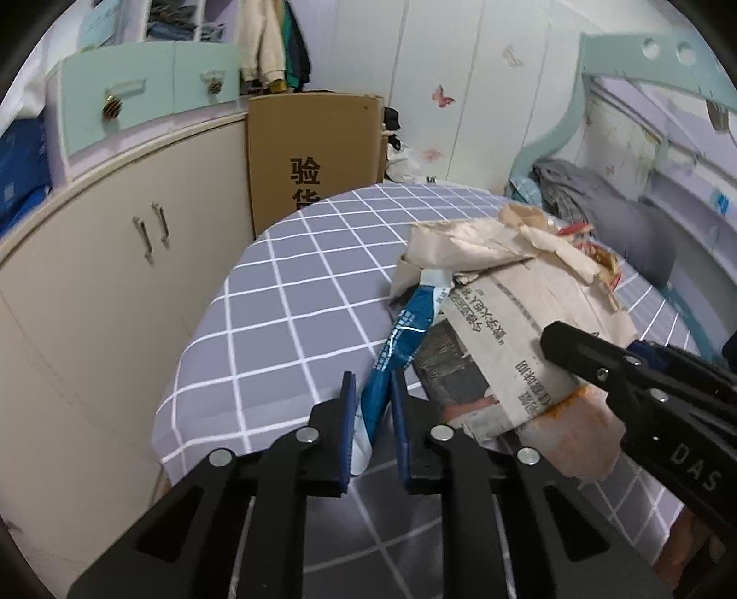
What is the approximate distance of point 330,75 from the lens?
108.5 centimetres

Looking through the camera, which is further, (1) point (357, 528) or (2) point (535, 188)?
(2) point (535, 188)

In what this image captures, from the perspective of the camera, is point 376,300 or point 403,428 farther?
point 376,300

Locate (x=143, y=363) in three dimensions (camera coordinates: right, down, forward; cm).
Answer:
(-54.0, 13.4, 50.6)

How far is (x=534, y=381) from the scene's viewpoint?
0.100m

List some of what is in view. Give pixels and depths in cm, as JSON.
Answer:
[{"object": "cardboard box", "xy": [318, 152], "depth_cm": 79.9}]

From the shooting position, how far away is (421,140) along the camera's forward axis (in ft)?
4.312

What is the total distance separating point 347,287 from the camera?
18.8cm

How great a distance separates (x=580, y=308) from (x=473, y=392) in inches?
2.48

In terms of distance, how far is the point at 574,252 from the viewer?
118 mm

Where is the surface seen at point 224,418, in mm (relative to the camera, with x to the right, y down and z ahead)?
(-67, 51, 111)

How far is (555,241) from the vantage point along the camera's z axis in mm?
127

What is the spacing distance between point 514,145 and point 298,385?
1.683 m

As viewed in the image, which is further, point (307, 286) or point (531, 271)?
point (307, 286)

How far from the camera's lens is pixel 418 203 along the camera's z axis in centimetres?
31.6

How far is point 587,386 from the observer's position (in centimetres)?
8.9

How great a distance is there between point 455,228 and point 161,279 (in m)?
0.690

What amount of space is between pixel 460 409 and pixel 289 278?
13.9 centimetres
